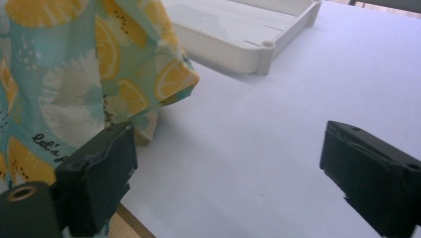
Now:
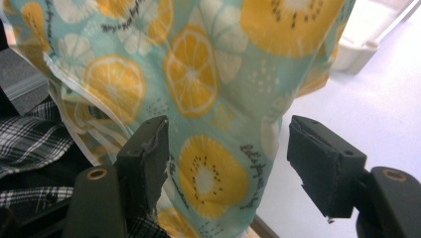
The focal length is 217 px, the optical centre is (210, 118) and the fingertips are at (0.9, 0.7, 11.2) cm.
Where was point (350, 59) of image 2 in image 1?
[254, 60]
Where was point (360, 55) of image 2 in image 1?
[261, 54]
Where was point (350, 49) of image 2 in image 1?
[248, 49]
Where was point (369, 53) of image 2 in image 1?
[268, 52]
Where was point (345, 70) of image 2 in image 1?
[255, 72]
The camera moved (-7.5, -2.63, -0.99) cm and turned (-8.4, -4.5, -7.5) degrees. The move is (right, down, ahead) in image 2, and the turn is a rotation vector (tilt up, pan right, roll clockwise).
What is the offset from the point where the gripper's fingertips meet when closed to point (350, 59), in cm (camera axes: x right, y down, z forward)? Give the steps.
In image 1: (254, 60)
Lens distortion: small
Corrected for the turn = (254, 60) rotated by (8.4, 4.5, 7.5) degrees = (285, 31)
Parallax in x = 285 − 350 = -65 px
Pixels from centre = 285 − 210 = 75 px
Depth = (focal length × move right − pixels from centre × move ahead) / parallax = (217 × (-7.5) − 75 × (-0.99)) / (-65) = (-1627.5 − (-74.25)) / (-65) = -1553.25 / (-65) = 23.9 cm
Right of the camera ≈ 15.7 cm
Down from the camera ≈ -6.7 cm
From the fingertips = (right, down, depth) − fingertips = (15.7, -6.7, 23.9) − (0.9, 0.7, 11.2) = (14.8, -7.4, 12.7) cm
Would the fingertips close on that exact spot? no
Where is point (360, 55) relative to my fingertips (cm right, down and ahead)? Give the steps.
In image 1: (261, 54)
Lens distortion: small
Corrected for the turn = (261, 54) rotated by (8.4, 4.5, 7.5) degrees = (294, 25)
Parallax in x = 294 − 360 = -66 px
Pixels from centre = 294 − 210 = 84 px
Depth = (focal length × move right − pixels from centre × move ahead) / parallax = (217 × (-7.5) − 84 × (-0.99)) / (-66) = (-1627.5 − (-83.16)) / (-66) = -1544.34 / (-66) = 23.4 cm
Right of the camera ≈ 16.5 cm
Down from the camera ≈ -7.0 cm
From the fingertips = (right, down, depth) − fingertips = (16.5, -7.0, 23.4) − (0.9, 0.7, 11.2) = (15.6, -7.7, 12.2) cm
Would the fingertips close on that exact spot? no
